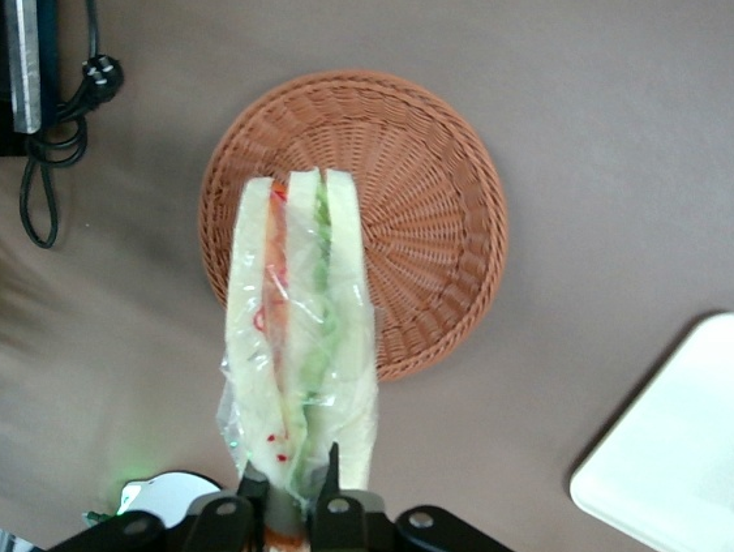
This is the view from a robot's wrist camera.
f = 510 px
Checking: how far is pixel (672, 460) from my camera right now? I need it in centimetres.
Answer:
Roughly 54.0 centimetres from the viewpoint.
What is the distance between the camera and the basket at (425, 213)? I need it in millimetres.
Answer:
I'd say 502 millimetres.
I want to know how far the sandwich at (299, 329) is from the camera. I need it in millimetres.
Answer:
That's 146 millimetres.
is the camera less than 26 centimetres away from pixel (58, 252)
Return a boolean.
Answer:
false
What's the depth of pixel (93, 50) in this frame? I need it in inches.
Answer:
It's 20.1 inches away.
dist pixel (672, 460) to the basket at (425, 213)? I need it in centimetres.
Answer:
About 37.7 centimetres, straight-line.
